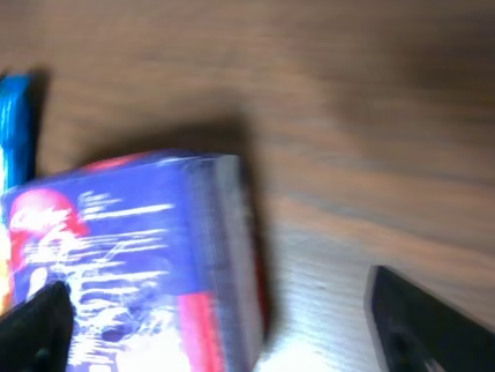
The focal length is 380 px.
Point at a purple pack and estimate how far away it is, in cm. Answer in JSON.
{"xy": [128, 228], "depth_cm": 17.3}
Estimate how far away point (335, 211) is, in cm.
19.2
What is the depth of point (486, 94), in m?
0.167
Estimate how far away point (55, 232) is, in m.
0.190
